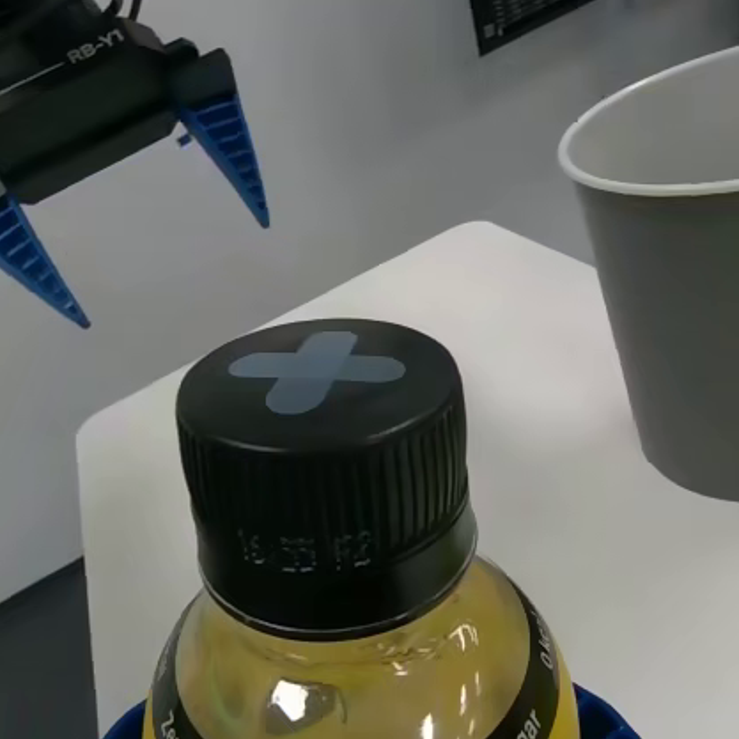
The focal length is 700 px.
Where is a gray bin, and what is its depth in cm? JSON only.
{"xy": [693, 208], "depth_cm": 32.2}
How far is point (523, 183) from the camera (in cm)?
187.4
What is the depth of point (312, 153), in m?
1.612
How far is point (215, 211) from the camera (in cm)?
158.4
